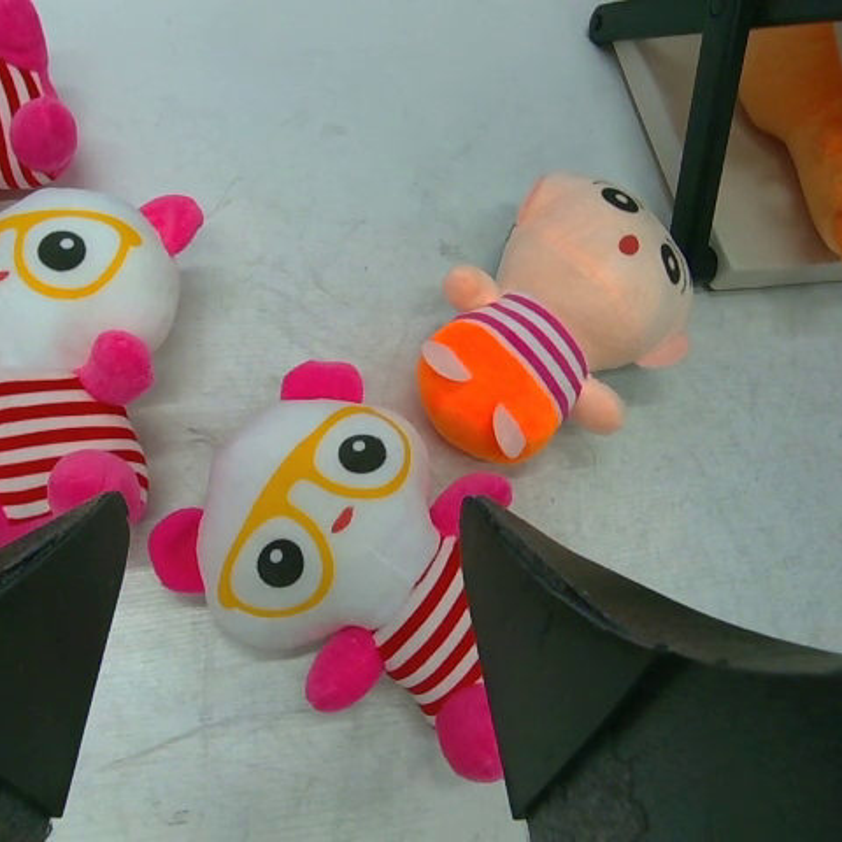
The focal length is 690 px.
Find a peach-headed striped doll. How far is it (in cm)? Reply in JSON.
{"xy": [590, 297], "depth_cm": 34.6}
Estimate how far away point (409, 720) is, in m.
0.35
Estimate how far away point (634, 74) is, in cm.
50.0
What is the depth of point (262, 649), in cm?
35.1
